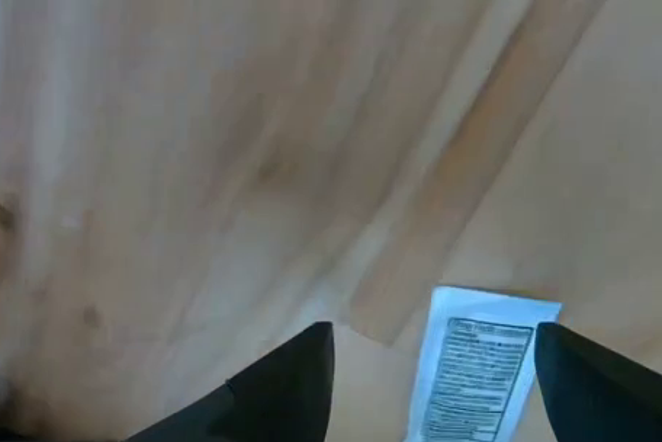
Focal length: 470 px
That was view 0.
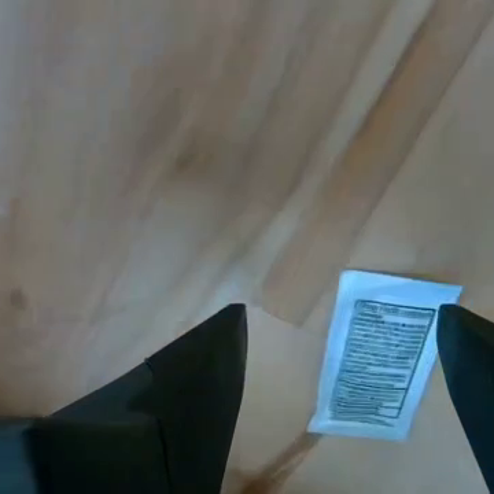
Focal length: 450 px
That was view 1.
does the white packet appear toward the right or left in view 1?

right

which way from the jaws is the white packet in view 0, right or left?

right

